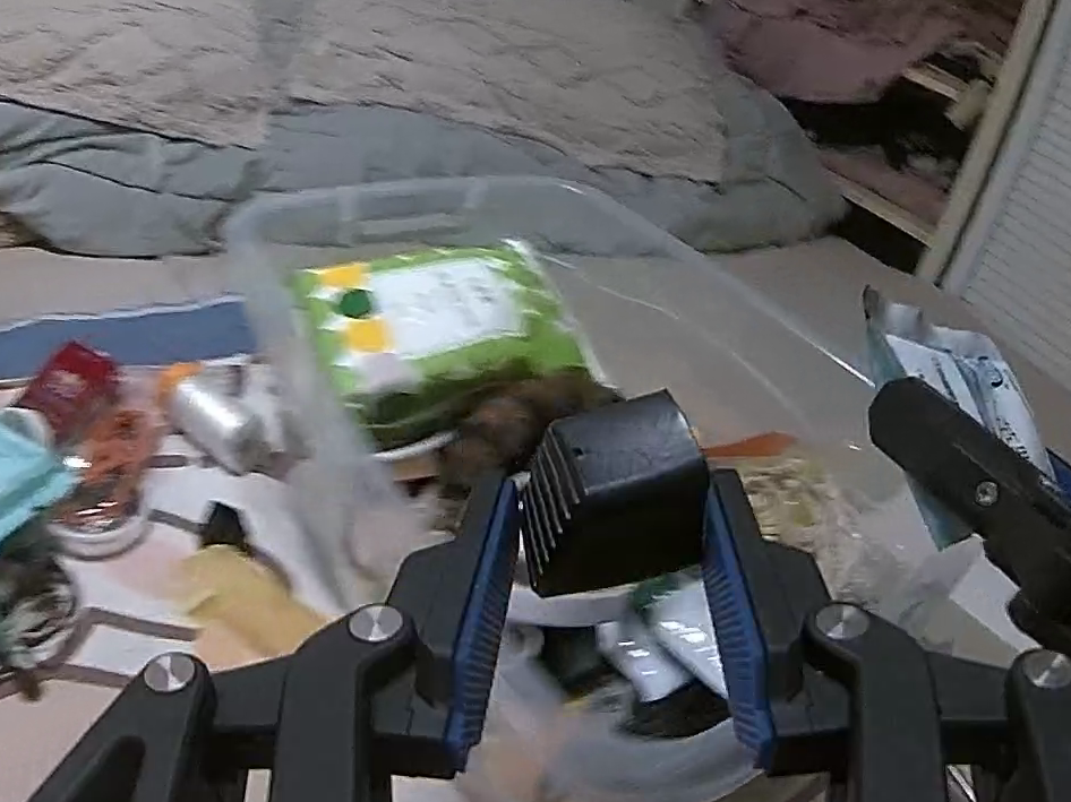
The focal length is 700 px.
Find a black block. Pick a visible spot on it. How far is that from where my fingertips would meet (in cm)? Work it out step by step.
Where the fingertips would meet: at (602, 499), depth ≈ 13.1 cm
Black block: at (615, 494), depth ≈ 10.5 cm
Forward = object depth - fingertip depth = 10.5 - 13.1 = -2.6 cm
Right of the fingertips ≈ 0.2 cm
Down from the fingertips ≈ -0.7 cm
Distance = sqrt(forward^2 + right^2 + down^2) = sqrt((-2.6)^2 + 0.2^2 + (-0.7)^2) = 2.7 cm
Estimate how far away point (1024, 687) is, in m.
0.060
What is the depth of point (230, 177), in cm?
67.4
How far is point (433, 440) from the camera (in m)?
0.357
